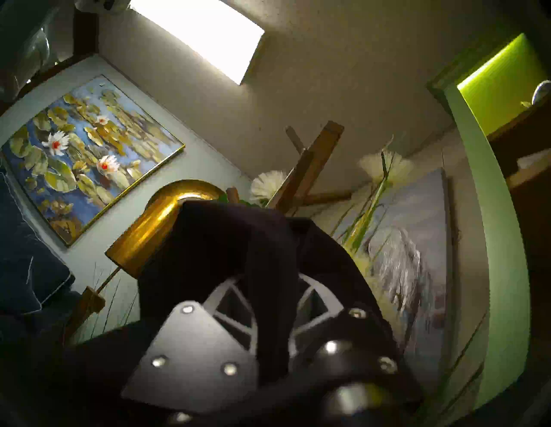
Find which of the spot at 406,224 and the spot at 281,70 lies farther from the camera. That would be the spot at 281,70.
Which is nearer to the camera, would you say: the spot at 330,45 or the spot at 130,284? The closer one is the spot at 330,45.
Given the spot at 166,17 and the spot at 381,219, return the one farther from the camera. the spot at 166,17
